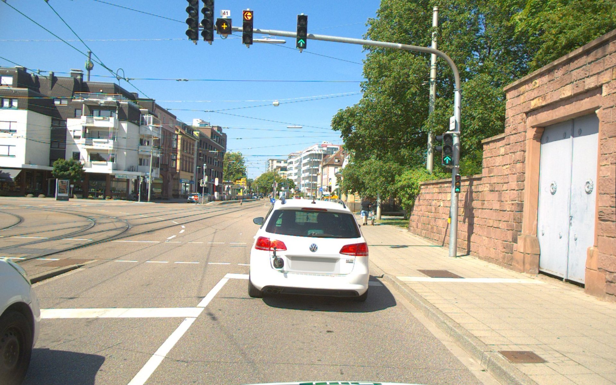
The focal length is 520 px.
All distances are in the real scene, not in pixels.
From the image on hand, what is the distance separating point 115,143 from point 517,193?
64.6 metres

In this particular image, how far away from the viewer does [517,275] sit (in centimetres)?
1031

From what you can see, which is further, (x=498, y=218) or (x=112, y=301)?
(x=498, y=218)

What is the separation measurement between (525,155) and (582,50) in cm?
282

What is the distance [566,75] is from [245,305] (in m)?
6.98

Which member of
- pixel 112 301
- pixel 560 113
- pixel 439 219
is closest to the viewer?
pixel 112 301

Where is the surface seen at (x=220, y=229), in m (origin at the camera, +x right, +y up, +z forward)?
(-4.03, -1.65, 22.54)

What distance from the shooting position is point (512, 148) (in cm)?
1159

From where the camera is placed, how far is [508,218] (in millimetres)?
11681

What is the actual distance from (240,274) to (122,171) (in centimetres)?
6419

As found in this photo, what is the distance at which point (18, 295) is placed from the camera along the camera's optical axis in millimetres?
3853

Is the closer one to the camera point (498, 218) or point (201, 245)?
point (498, 218)

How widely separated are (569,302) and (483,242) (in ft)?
19.5

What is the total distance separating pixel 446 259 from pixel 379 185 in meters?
25.9

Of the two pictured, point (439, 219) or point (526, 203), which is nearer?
point (526, 203)

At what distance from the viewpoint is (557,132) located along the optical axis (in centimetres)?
1015

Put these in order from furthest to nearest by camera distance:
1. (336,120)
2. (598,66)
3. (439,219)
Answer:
1. (336,120)
2. (439,219)
3. (598,66)

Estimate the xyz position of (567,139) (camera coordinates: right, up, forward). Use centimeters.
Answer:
(482, 90, 980)

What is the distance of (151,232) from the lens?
64.7ft

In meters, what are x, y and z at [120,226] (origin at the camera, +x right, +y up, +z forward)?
(-8.38, -1.51, 22.50)

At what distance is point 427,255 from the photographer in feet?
46.0

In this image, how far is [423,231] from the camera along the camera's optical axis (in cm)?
1974

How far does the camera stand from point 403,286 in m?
8.73
